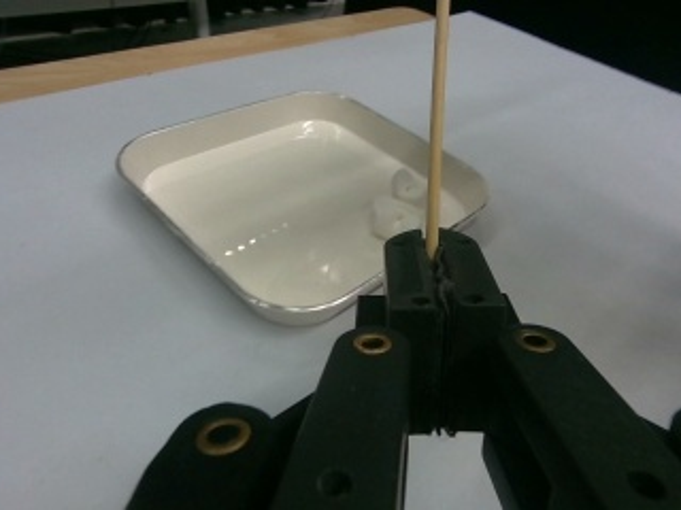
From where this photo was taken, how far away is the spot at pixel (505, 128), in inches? 13.2 inches
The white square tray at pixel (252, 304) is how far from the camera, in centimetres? 18.0 centimetres
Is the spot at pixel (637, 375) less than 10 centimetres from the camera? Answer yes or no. no
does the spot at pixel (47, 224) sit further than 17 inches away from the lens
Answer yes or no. no
